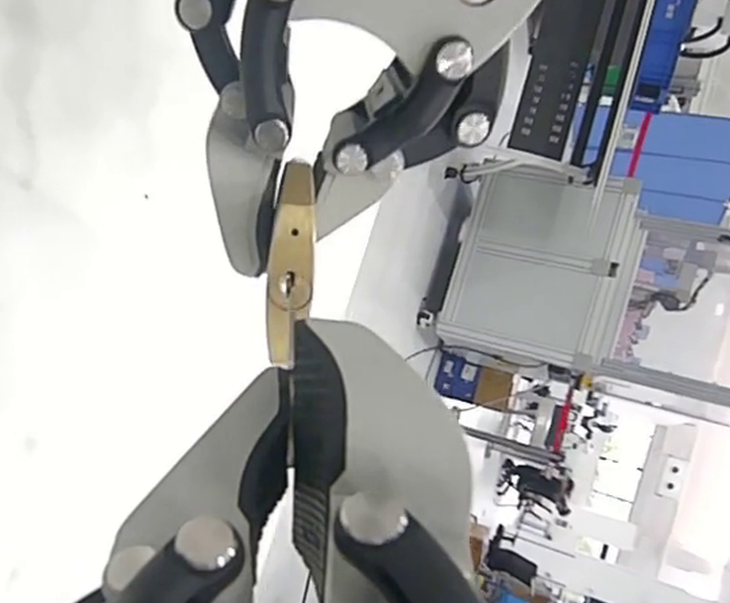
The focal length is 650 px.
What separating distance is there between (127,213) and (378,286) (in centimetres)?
236.5

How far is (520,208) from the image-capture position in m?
3.018

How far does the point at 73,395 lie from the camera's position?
0.922 ft

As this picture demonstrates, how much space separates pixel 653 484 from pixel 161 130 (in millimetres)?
6445

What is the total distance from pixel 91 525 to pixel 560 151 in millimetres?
2718

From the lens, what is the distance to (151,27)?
28.8 cm

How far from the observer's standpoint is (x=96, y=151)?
0.889 ft

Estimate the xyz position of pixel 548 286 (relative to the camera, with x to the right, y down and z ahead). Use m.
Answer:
(0.796, -0.063, 2.890)

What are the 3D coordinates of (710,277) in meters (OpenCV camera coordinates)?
(1.454, -0.099, 2.922)

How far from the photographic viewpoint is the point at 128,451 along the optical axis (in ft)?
1.063

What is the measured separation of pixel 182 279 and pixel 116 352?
58 millimetres

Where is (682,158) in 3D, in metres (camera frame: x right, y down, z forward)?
(2.440, -1.085, 5.395)

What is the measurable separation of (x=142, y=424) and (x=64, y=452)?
0.180 ft

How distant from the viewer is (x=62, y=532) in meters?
0.287

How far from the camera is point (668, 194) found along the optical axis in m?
5.597

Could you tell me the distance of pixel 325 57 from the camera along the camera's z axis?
43.8cm

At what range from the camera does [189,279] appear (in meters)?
0.348
